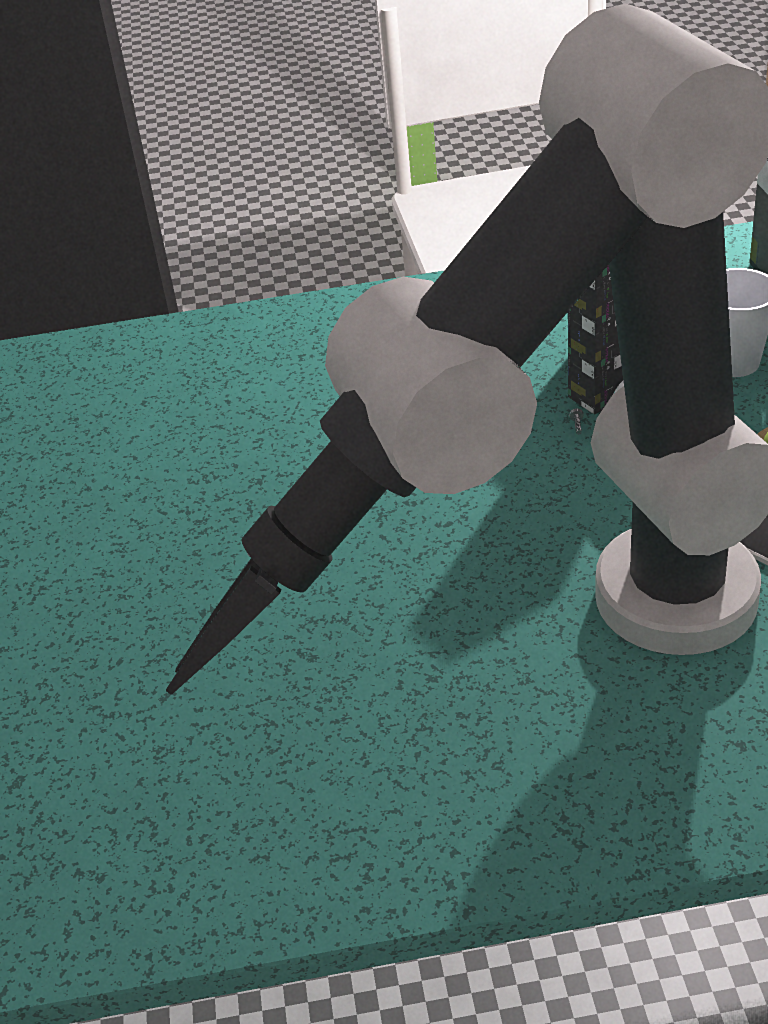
What's the z-distance of pixel (651, 617) from the camera, in meters?
1.19 m
What's the z-distance of pixel (682, 552) from the camera, in meters?
1.16 m
What's the z-distance of pixel (560, 30) from the camera, in meters?
2.57 m
What's the z-distance of pixel (669, 634) from the camera, in meters?
1.19 m
What's the z-distance of pixel (388, 187) from the camera, in meters?
3.69 m
What's the z-distance of pixel (173, 162) from the camera, in meters?
3.91 m
